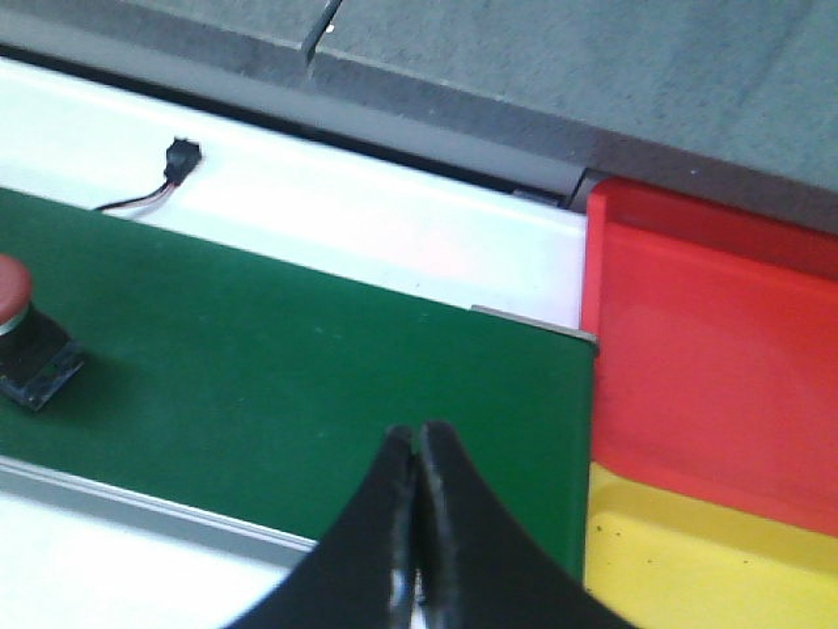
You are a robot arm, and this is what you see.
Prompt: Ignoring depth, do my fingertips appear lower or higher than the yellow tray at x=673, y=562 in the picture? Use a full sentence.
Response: In the picture, the fingertips appear higher than the yellow tray at x=673, y=562.

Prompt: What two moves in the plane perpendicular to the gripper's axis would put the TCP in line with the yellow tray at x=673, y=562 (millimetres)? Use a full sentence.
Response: Aligning the claw with the yellow tray at x=673, y=562 in the gripper frame takes 146 millimetres right and 206 millimetres down.

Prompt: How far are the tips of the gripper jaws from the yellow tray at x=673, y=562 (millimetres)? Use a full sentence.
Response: The yellow tray at x=673, y=562 sits 325 millimetres from the gripper's fingertips.

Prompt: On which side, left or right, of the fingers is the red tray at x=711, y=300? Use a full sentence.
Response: Compared with the jaws, the red tray at x=711, y=300 is off to the right.

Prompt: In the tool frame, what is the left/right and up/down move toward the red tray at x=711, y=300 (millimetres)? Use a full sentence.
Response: In the tool frame, pointing the fingers straight at the red tray at x=711, y=300 calls for a shift of 223 millimetres right and 105 millimetres down.

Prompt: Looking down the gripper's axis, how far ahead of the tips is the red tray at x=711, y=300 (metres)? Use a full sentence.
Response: Ignoring sideways offset, the red tray at x=711, y=300 is ahead of the fingertips along the tool axis by 0.371 metres.

